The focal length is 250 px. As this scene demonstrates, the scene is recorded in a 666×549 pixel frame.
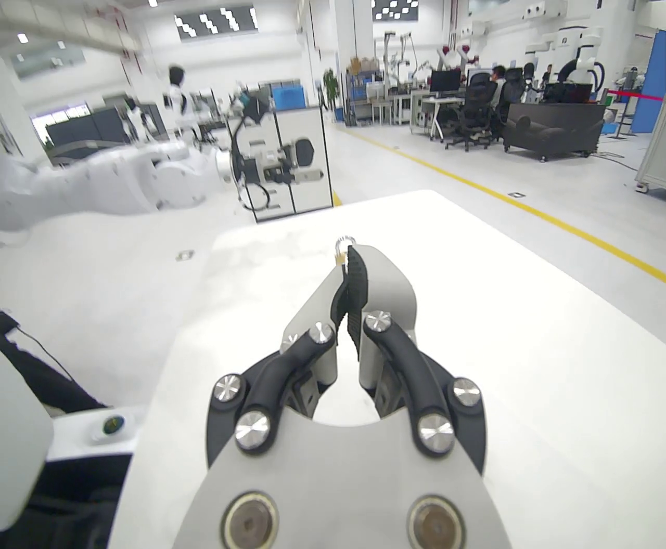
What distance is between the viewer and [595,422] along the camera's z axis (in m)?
0.201

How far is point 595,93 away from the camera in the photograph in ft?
9.623

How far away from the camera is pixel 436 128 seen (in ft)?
16.023

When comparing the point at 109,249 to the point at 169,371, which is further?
the point at 109,249

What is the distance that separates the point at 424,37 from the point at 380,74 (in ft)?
5.178

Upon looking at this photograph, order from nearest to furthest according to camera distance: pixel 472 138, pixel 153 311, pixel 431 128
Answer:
pixel 153 311, pixel 472 138, pixel 431 128

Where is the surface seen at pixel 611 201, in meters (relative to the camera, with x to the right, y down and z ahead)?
(2.385, -0.557, 2.049)

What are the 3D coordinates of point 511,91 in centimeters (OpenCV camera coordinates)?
(265.0, -269.5, 367.9)

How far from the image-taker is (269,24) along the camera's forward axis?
16.127 ft

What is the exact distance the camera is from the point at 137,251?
7.471 feet

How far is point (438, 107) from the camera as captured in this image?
4.661 metres

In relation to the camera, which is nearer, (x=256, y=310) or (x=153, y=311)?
(x=256, y=310)

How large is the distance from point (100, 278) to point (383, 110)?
21.212 ft

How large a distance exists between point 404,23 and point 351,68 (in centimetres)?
187.2

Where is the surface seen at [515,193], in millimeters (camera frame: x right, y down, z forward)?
(1725, -702, 2404)

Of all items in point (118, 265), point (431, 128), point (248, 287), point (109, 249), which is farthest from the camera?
point (431, 128)

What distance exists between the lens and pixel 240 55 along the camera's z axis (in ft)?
16.721

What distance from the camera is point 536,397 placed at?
229 millimetres

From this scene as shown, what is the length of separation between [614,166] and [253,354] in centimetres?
446.3

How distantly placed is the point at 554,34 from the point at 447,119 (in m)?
1.912

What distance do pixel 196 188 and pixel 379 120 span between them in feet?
22.679

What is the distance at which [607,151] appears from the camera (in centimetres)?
337.0
